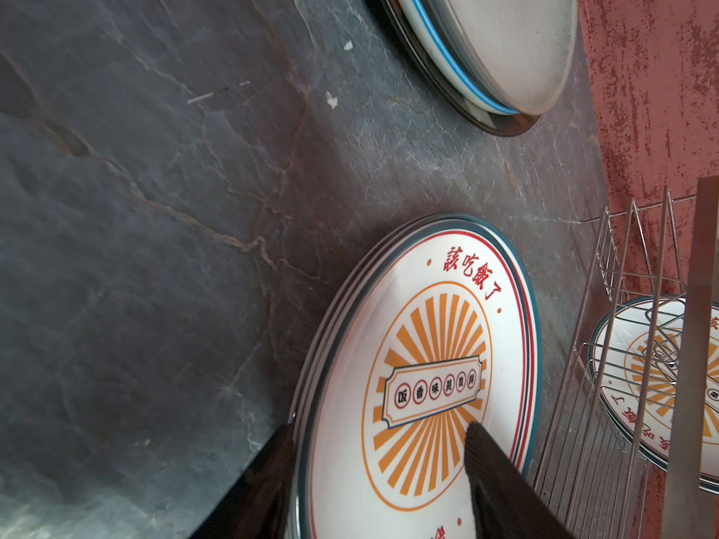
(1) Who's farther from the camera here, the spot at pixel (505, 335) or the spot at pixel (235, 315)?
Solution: The spot at pixel (505, 335).
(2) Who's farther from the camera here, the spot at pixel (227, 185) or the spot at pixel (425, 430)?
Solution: The spot at pixel (425, 430).
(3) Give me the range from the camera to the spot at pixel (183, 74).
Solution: 10.9 cm.
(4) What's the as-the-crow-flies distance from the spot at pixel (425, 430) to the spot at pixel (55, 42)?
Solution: 19.7 cm.
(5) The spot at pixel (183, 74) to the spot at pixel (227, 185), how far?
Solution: 3.6 cm.
